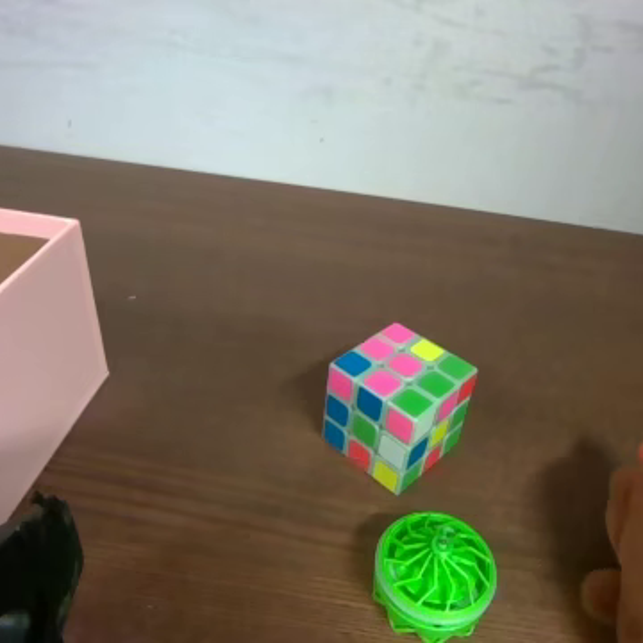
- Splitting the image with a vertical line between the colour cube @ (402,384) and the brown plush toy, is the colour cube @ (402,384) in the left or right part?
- left
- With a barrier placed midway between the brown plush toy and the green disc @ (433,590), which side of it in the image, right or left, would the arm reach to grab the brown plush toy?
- right
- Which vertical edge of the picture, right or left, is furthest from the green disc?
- left
